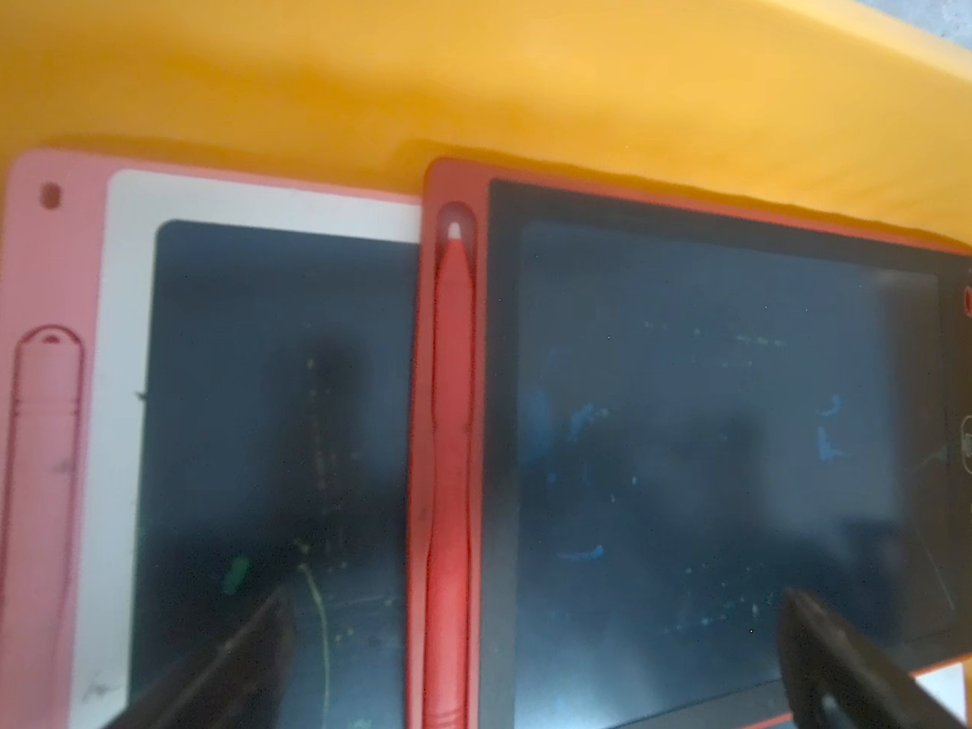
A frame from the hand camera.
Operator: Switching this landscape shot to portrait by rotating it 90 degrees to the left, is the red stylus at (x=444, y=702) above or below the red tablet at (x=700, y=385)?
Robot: below
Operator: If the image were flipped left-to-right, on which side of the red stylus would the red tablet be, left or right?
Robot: left
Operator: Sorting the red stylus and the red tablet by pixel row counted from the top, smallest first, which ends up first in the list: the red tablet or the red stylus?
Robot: the red tablet
